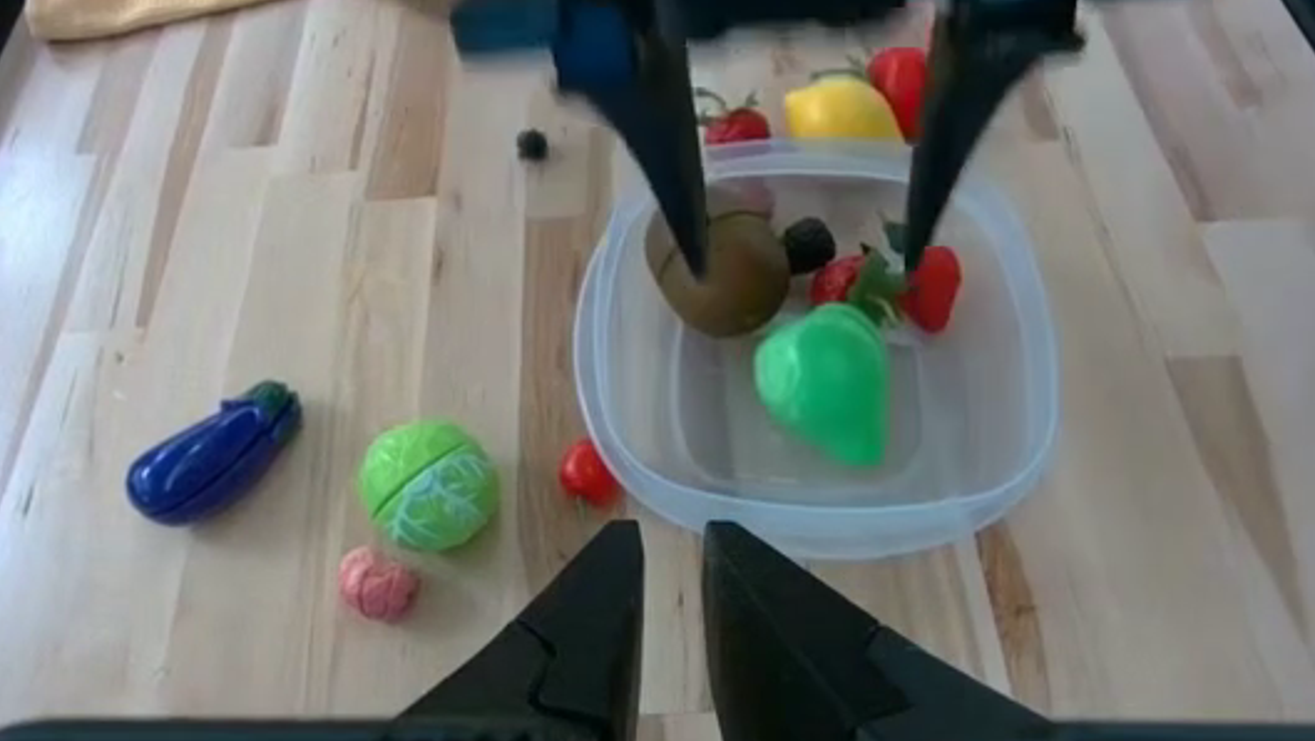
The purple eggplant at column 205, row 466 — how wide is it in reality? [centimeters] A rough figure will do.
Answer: Approximately 3 cm.
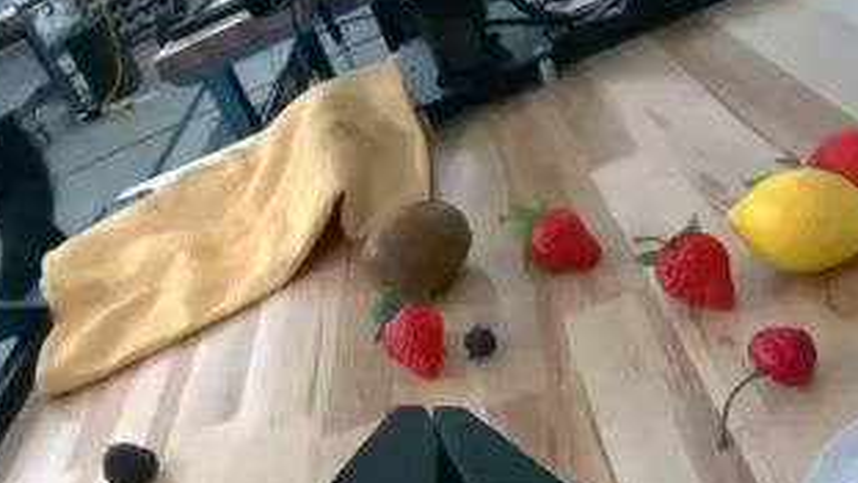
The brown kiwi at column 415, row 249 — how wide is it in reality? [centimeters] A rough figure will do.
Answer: Approximately 6 cm.
